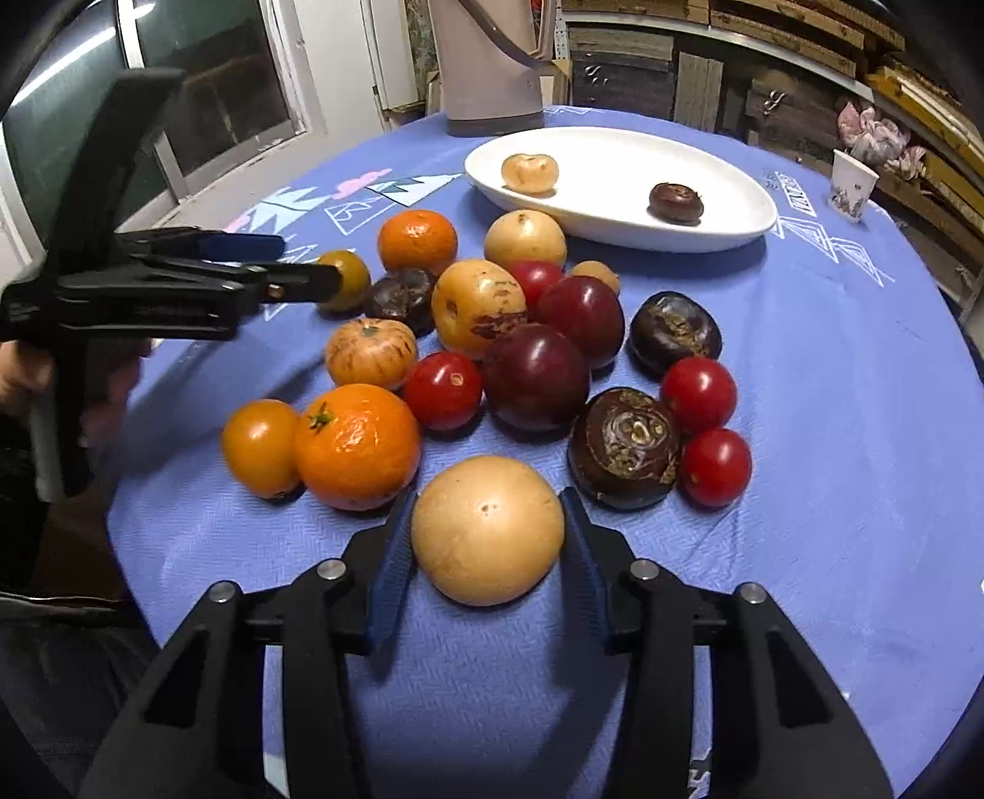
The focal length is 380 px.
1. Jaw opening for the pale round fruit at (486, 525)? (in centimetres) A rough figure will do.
4 centimetres
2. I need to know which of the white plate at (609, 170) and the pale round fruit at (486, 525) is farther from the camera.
the white plate
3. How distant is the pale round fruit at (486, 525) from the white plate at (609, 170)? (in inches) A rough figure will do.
14 inches
